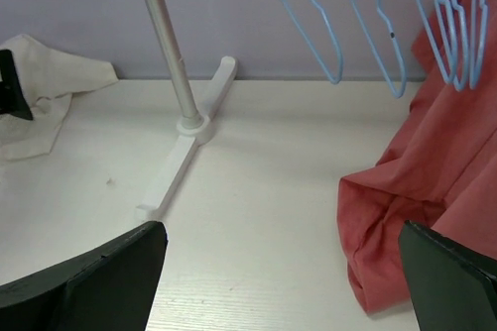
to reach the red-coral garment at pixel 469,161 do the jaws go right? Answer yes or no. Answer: yes
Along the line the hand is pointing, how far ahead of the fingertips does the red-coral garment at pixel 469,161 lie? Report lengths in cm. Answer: 16.3
